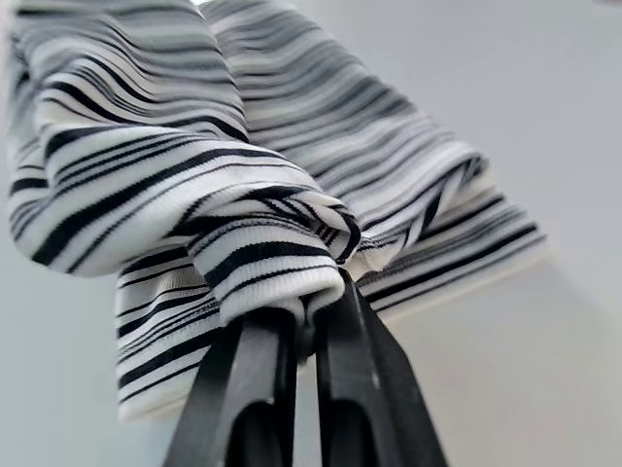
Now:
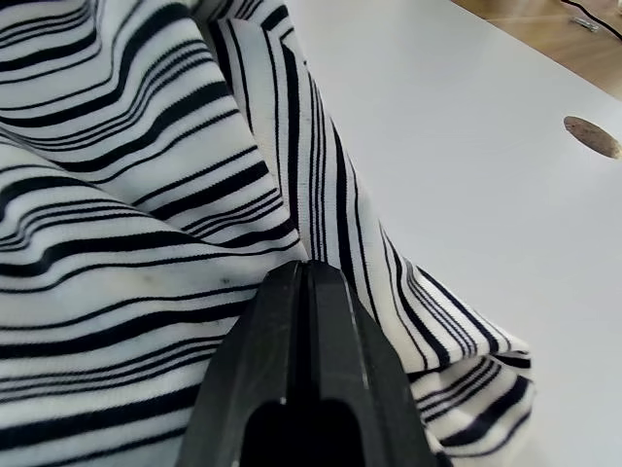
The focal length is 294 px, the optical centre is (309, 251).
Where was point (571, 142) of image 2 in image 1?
out of view
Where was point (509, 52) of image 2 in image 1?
out of view
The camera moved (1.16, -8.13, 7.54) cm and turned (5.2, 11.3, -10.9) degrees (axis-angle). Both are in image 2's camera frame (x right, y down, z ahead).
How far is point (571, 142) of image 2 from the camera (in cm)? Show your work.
Match in image 1: out of view, so can't triangulate
Depth ≈ 22.3 cm
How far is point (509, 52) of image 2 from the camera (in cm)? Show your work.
Match in image 1: out of view, so can't triangulate
Depth ≈ 30.5 cm
